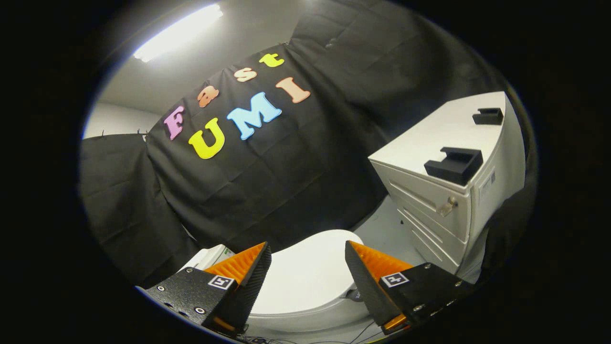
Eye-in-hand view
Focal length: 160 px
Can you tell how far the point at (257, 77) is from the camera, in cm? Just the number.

101.1

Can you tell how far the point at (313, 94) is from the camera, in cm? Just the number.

106.4

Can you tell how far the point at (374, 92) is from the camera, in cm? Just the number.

75.4

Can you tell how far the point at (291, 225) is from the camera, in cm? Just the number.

106.5

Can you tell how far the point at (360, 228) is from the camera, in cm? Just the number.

104.8

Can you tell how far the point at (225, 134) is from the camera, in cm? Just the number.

100.9

